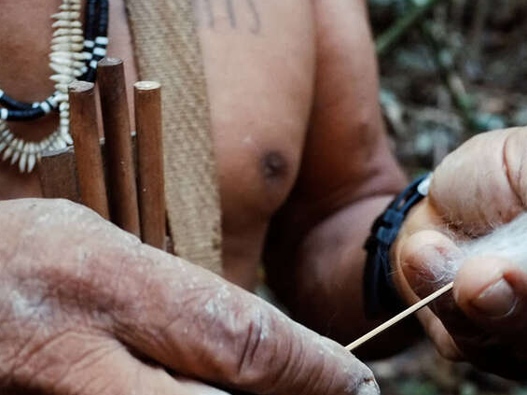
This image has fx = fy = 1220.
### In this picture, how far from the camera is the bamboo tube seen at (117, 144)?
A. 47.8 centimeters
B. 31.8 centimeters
A. 47.8 centimeters

